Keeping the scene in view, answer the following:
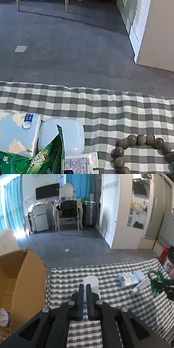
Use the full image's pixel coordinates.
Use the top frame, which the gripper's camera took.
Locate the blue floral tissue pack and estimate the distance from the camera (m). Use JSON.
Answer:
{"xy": [3, 132], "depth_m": 0.196}

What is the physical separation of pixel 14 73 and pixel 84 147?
0.969 metres

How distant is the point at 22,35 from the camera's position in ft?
4.632

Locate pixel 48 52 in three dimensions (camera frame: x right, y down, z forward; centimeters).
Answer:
(-23.6, -22.1, 126.8)

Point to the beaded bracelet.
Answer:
(146,163)

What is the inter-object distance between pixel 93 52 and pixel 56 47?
0.241 m

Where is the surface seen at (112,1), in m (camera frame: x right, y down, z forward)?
(0.328, -0.948, 2.157)

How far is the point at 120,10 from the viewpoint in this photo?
1.930 meters

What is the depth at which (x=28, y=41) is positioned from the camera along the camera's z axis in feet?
4.439

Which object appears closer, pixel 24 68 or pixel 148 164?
pixel 148 164

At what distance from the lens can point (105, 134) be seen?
0.231 metres

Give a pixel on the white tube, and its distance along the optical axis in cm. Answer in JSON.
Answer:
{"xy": [81, 167], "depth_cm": 19.0}

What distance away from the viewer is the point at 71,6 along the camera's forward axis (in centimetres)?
191.7

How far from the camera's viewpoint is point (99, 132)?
0.763 feet

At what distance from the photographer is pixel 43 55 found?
4.044ft

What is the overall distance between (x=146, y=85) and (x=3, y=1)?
5.663 ft

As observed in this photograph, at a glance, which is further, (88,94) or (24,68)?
(24,68)

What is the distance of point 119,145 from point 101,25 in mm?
1535

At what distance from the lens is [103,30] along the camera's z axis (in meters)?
1.581

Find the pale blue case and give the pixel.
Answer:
[67, 138]

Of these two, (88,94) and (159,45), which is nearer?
(88,94)
